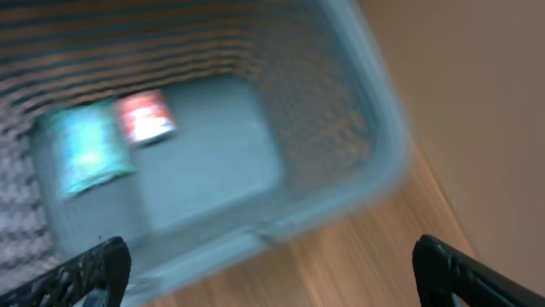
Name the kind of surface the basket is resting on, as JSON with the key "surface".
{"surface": "wood-look brown surface"}
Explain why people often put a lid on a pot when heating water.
A lid traps heat and steam, so the water boils faster and uses less energy.
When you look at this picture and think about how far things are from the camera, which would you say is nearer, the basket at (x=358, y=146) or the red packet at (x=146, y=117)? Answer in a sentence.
Of the basket at (x=358, y=146) and the red packet at (x=146, y=117), the one in front from the camera's view is the basket.
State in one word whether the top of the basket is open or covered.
Open
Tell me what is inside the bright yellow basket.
The basket is grey-blue rather than yellow, and it holds a teal-green item and a red and white one.
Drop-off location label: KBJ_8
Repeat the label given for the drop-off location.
The drop-off location label is KBJ_8.
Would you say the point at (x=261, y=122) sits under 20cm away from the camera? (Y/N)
N.
